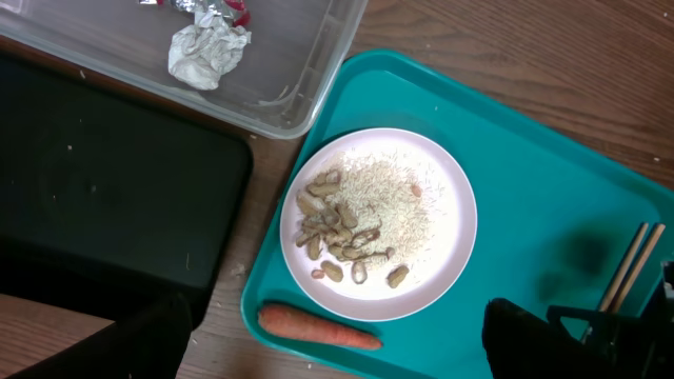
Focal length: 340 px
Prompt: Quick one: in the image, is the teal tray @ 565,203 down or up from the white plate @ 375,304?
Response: up

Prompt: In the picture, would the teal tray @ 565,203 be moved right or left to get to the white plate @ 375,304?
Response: left

